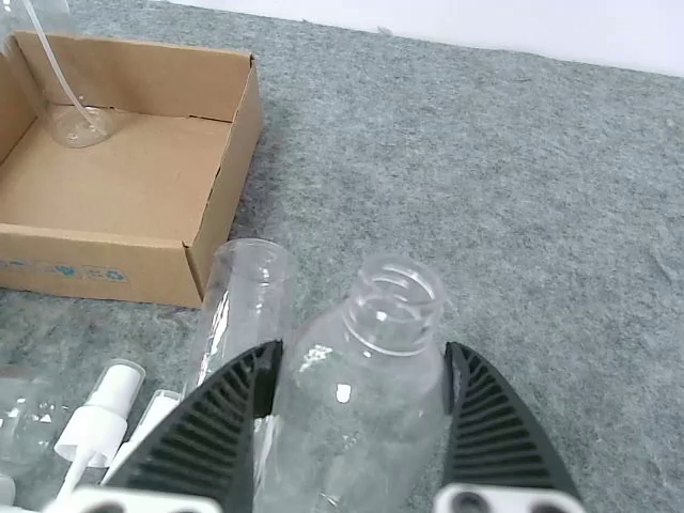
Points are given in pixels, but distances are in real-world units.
[INFO] the spot at pixel (179, 413)–the spot at pixel (604, 395) distance: 20.0 cm
[INFO] distance camera to the spot at pixel (604, 395): 22.0 cm
[INFO] the spot at pixel (43, 388) z-depth: 21.6 cm
